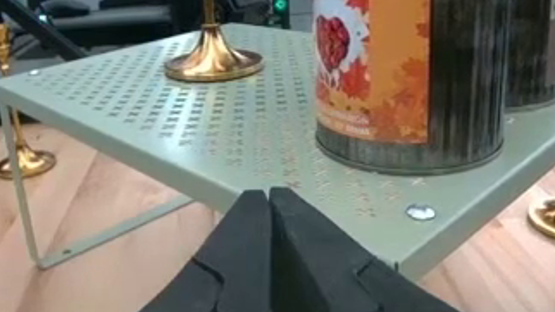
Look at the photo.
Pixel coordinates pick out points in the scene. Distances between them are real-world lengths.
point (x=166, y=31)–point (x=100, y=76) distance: 80cm
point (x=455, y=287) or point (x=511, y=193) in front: point (x=511, y=193)
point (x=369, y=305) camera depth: 7cm
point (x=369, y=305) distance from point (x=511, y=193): 16cm
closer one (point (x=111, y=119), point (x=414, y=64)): point (x=414, y=64)
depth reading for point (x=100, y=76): 36cm
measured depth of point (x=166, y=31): 113cm
